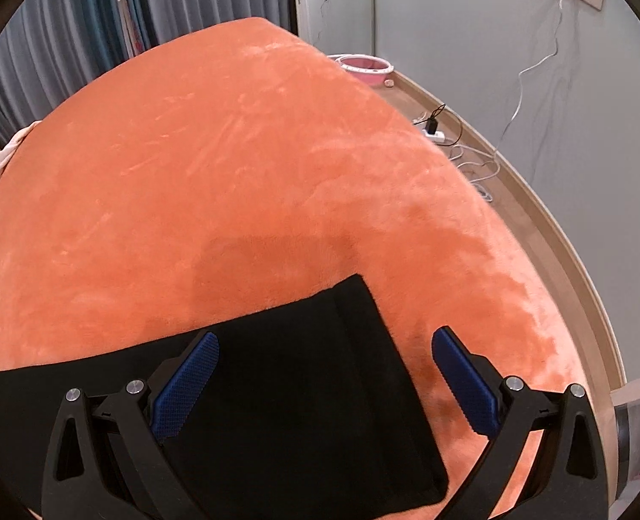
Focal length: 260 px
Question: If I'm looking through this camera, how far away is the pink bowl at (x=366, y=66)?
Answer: 1.243 metres

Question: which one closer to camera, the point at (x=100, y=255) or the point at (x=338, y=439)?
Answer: the point at (x=338, y=439)

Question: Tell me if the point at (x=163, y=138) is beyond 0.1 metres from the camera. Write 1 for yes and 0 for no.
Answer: 1

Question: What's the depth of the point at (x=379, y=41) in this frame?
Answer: 1.124 metres

